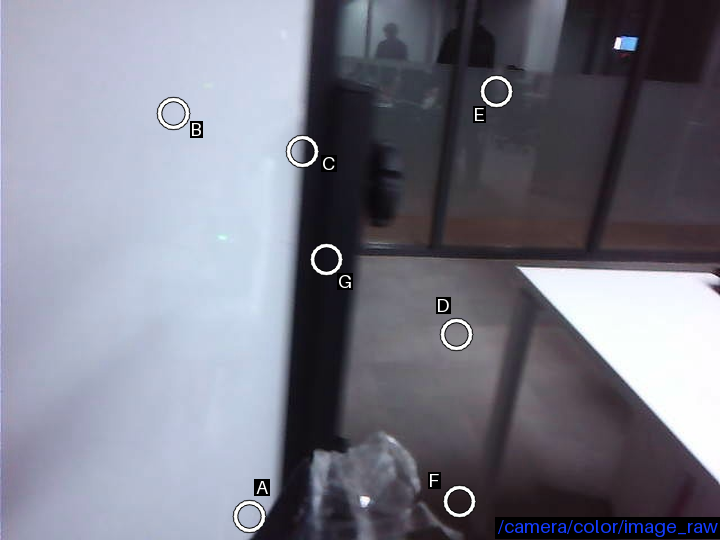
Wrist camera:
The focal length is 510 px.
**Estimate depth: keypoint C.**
Looks like 11.1 in.

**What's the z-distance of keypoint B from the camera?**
Approximately 10.4 in.

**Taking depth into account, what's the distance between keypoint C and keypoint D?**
Roughly 84.9 in.

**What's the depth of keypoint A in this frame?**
Maybe 14.7 in.

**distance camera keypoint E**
The depth is 114.8 in.

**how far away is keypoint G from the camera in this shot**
The depth is 11.5 in.

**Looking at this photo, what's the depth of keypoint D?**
The depth is 92.8 in.

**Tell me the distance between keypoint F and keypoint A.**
Approximately 49.0 in.

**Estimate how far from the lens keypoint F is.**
Estimated at 57.8 in.

